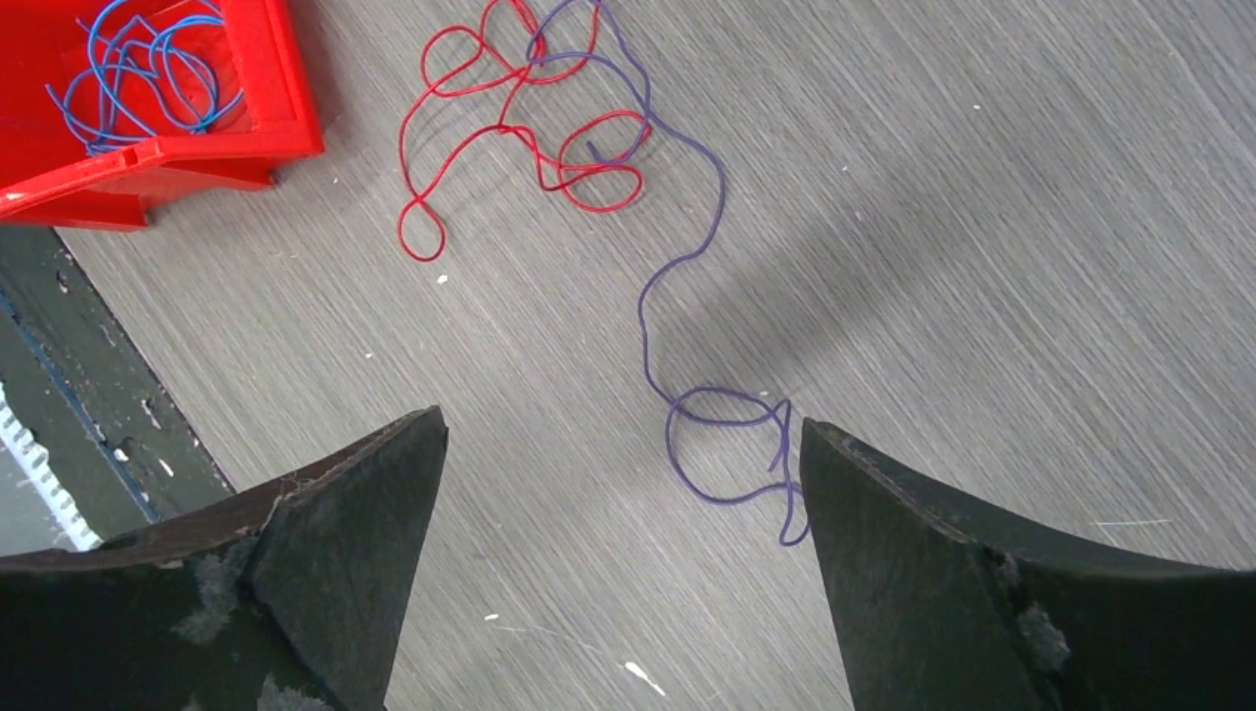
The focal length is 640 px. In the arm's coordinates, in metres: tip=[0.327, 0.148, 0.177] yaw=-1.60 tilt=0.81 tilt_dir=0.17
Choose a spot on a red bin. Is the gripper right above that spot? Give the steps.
Red bin: pixel (67, 188)
Going straight down, the gripper lands at: (695, 362)
Gap right in the image: about -0.276 m
Gap up in the image: about 0.078 m
Image right, in the arm's axes = (cos(yaw), sin(yaw)) = (cos(-1.60), sin(-1.60)) = (-0.029, -1.000)
Image up, in the arm's axes = (-sin(yaw), cos(yaw)) = (1.000, -0.029)
Move = gap right * image right + gap up * image up = -0.276 * (-0.029, -1.000) + 0.078 * (1.000, -0.029) = (0.086, 0.274) m
Target = tip + move = (0.327, 0.148) + (0.086, 0.274) = (0.413, 0.422) m
Distance to move = sqrt(0.086^2 + 0.274^2) = 0.287 m
Lined up (within 0.02 m)? 0.287 >= 0.02, so no
